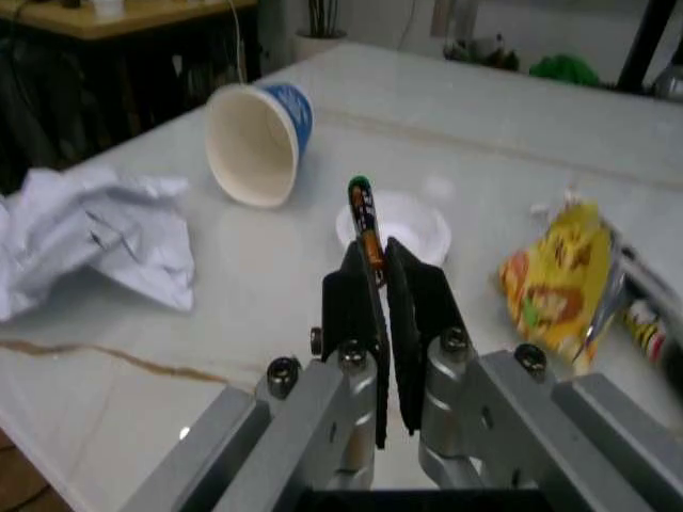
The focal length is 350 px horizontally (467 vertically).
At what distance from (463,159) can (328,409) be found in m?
0.389

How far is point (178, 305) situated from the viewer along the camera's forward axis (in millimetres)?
246

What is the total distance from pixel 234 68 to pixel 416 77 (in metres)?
1.768

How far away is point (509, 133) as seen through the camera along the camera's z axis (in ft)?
1.532

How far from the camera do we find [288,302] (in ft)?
0.834

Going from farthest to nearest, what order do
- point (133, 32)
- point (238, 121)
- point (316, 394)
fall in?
1. point (133, 32)
2. point (238, 121)
3. point (316, 394)

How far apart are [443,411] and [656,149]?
0.539 meters

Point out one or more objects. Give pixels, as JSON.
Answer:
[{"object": "small battery-like cylinder", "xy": [364, 219]}]

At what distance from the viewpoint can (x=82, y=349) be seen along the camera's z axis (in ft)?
0.732

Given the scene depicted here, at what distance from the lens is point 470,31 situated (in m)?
1.630

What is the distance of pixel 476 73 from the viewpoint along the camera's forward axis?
657 millimetres

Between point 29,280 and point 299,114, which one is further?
point 299,114

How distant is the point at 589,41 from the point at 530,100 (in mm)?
1774

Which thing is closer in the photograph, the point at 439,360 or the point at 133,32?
the point at 439,360

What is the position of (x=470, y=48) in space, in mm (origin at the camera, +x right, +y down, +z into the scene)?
(710, -848, 1871)

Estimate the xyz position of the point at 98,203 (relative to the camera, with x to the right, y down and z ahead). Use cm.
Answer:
(-16.6, -2.7, 23.4)

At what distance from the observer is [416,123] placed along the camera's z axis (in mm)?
483

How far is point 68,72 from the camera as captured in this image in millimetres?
1663
